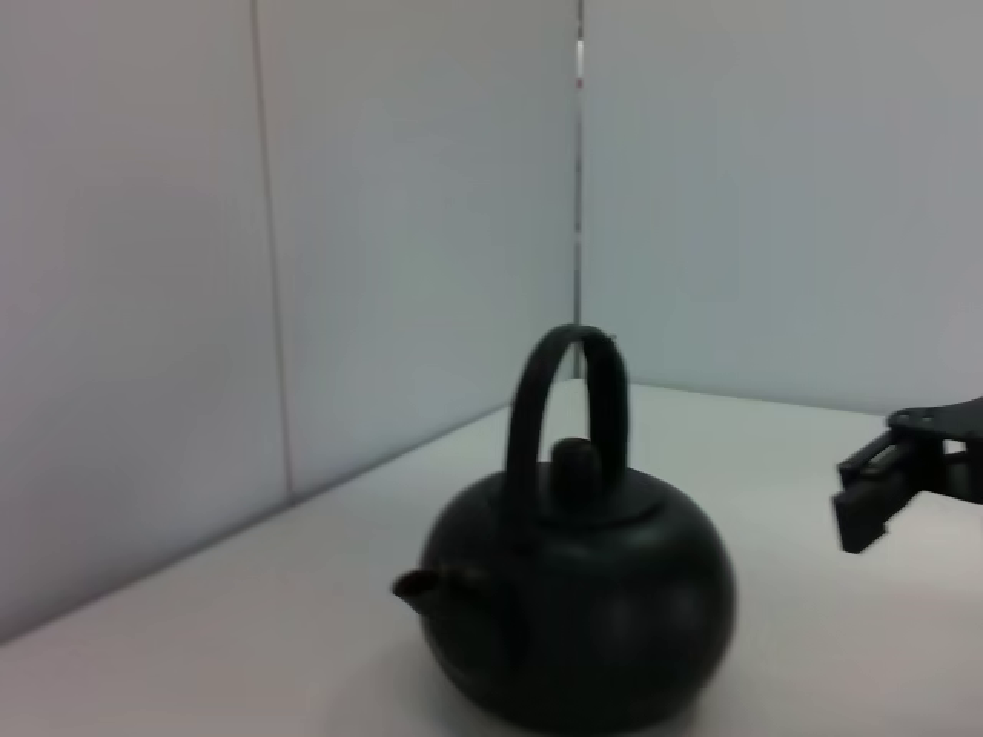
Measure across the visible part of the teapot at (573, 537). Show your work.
True span ≈ 12.4 cm
Opposite edges: (477, 480), (731, 631)
Span in pixels = √((731 - 477)² + (631 - 480)²) = 295 px
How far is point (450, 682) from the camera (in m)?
0.386
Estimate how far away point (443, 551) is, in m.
0.387
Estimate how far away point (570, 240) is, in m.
0.924
